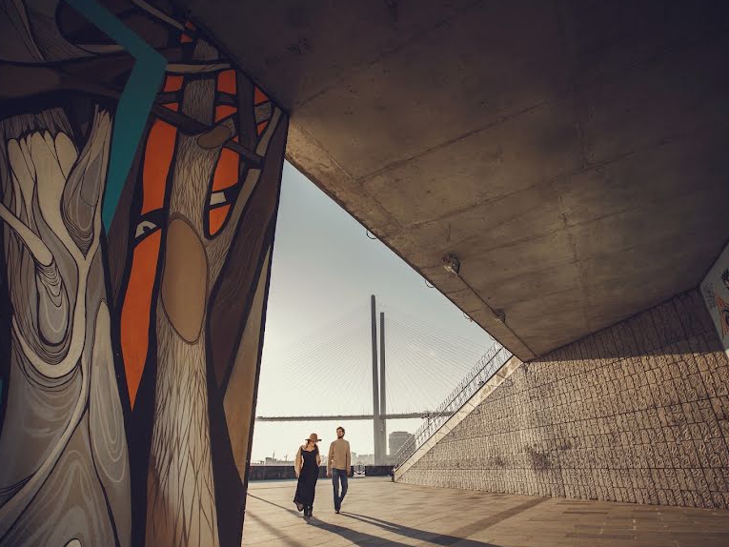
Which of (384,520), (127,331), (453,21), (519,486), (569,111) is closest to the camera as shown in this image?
(127,331)

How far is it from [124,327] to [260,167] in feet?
5.43

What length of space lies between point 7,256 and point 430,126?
125 inches

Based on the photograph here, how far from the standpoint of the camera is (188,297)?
8.32 ft

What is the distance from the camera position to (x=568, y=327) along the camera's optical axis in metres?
8.48

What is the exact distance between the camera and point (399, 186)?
4.35 meters

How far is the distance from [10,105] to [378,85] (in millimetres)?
2381

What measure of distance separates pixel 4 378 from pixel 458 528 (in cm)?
488

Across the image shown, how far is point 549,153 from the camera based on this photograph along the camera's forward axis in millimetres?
3977

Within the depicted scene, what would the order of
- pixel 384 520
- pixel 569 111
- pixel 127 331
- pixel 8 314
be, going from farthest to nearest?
pixel 384 520, pixel 569 111, pixel 127 331, pixel 8 314

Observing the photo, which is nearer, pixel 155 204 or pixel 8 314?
pixel 8 314

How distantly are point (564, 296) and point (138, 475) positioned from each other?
7.00 meters

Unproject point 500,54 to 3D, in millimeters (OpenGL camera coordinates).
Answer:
(1064, 1703, -3061)

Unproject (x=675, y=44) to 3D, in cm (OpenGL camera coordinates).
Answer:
(240, 177, -299)

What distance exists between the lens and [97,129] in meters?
2.20

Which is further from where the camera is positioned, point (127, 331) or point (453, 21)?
point (453, 21)

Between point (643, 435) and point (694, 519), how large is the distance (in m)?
2.59

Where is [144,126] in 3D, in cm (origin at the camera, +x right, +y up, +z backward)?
(-134, 90, -246)

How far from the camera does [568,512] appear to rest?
6.12 m

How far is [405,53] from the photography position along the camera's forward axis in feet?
10.0

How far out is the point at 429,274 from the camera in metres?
6.17

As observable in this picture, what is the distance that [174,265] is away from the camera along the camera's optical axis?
98.3 inches

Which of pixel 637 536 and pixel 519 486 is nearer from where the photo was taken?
pixel 637 536
